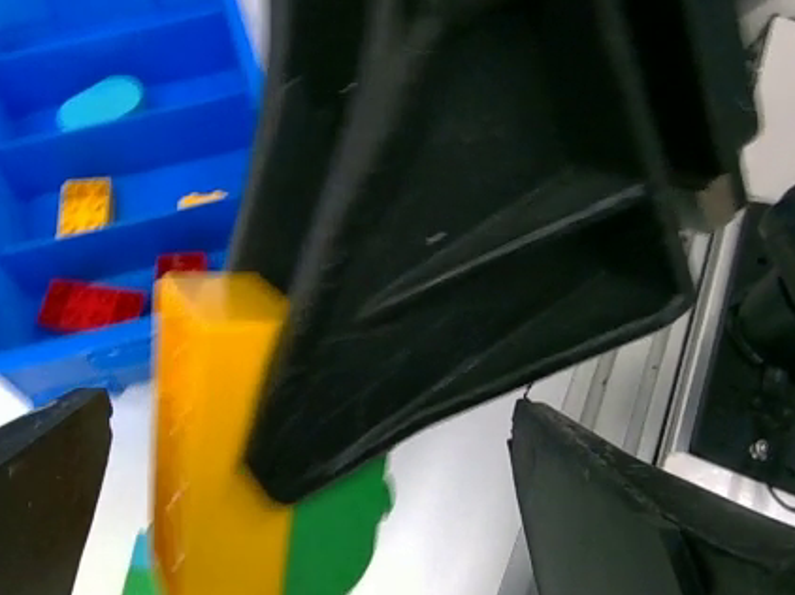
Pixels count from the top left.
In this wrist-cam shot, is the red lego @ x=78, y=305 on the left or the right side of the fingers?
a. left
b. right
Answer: a
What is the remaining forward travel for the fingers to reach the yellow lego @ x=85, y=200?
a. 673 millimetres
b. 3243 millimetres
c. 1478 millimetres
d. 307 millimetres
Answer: d
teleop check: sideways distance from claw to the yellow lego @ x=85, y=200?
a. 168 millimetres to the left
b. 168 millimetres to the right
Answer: a
